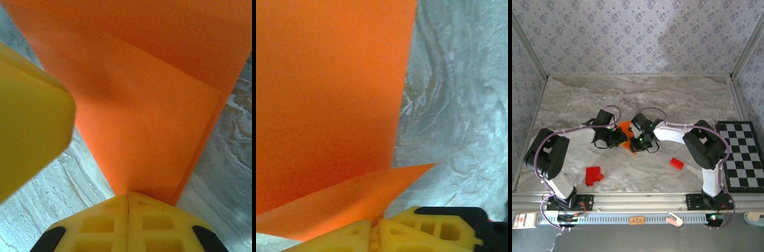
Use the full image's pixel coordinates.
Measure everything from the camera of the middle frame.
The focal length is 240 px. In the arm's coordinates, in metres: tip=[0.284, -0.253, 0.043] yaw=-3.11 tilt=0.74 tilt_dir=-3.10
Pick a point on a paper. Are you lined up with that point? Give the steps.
Paper: pixel (289, 101)
Where the gripper would land if lowered straight down: (336, 201)
Gap right in the image ≈ -0.014 m
Gap up in the image ≈ 0.050 m
Image right, in the arm's axes = (cos(yaw), sin(yaw)) = (cos(-3.11), sin(-3.11)) = (-1.000, -0.032)
Image up, in the arm's axes = (-sin(yaw), cos(yaw)) = (0.032, -1.000)
Move = gap right × image right + gap up × image up = -0.014 × (-1.000, -0.032) + 0.050 × (0.032, -1.000) = (0.016, -0.050) m
Target = tip + move = (0.284, -0.253) + (0.016, -0.050) = (0.300, -0.303) m
Length of the move = √(0.016² + (-0.050)²) = 0.052 m
Lined up (within 0.02 m)? 0.052 ≥ 0.02, so no
